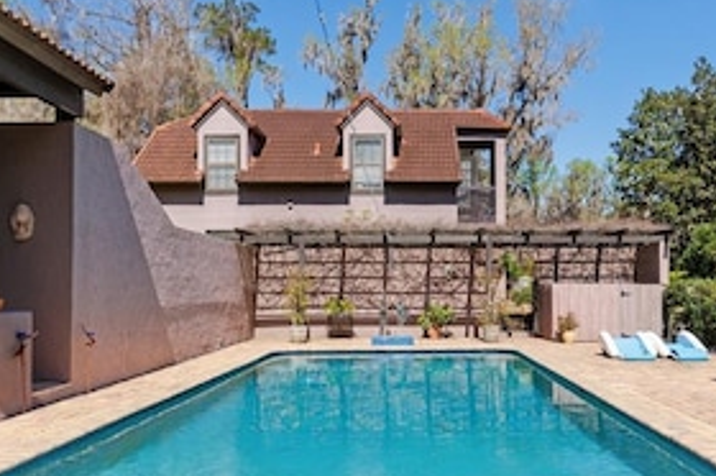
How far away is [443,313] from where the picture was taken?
1739 cm

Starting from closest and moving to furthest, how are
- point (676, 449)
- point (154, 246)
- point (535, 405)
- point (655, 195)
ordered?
point (676, 449) < point (535, 405) < point (154, 246) < point (655, 195)

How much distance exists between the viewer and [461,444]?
7298 mm

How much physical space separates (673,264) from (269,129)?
50.1ft

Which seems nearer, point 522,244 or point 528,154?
point 522,244

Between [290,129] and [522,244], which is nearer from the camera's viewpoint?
[522,244]

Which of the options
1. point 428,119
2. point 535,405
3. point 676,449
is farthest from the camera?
point 428,119

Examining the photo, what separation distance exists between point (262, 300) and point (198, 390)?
8523 mm

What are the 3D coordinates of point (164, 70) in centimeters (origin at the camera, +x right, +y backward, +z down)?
(-665, -2704, -578)

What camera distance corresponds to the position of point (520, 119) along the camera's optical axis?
29.4 m

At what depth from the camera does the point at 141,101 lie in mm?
26852

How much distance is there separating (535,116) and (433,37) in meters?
5.11

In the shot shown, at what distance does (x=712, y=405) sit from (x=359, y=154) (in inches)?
548

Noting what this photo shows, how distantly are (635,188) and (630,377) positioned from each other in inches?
842

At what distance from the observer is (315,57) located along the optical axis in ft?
101

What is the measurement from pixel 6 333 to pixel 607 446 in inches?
233

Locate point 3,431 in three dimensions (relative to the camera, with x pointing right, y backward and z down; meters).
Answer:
(-3.12, -6.68, 1.74)

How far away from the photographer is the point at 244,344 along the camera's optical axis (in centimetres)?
1628

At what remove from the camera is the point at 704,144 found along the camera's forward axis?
28408 millimetres

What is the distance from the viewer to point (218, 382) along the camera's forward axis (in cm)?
1088

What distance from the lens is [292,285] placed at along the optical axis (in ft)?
57.8

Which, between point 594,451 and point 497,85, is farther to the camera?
point 497,85

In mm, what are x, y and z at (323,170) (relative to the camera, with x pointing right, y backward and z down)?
(-862, -20333, -1793)
